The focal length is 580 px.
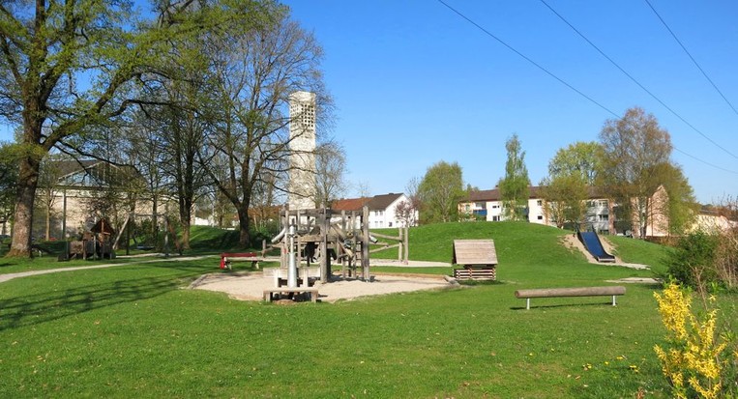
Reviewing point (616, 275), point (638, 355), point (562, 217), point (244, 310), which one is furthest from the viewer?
point (562, 217)

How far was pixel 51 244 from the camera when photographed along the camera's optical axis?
42.5m

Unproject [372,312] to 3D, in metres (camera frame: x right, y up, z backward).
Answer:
(0.08, -2.27, -11.66)

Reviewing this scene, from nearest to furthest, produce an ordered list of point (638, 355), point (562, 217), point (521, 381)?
point (521, 381) → point (638, 355) → point (562, 217)

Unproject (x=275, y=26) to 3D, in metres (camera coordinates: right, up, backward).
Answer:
(-5.91, 10.91, -36.66)

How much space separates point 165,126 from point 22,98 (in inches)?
346

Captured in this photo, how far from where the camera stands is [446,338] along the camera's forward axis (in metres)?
8.61

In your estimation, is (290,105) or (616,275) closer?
(616,275)

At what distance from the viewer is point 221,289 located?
631 inches

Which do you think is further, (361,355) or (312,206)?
(312,206)

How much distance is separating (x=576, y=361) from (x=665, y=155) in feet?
190

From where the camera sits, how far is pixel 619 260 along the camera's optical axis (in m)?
32.8

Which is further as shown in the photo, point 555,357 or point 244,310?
point 244,310

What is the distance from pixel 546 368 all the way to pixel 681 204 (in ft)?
197

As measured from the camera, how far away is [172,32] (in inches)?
899

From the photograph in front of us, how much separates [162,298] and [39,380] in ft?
24.4

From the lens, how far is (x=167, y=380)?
618cm

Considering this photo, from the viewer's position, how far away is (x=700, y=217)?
19.2 metres

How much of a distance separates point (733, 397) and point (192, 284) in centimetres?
1476

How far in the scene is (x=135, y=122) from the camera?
3284cm

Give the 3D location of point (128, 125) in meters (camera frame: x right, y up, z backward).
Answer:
(-10.53, 3.26, -25.42)

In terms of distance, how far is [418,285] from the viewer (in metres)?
17.6

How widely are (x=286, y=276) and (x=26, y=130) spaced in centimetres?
1578
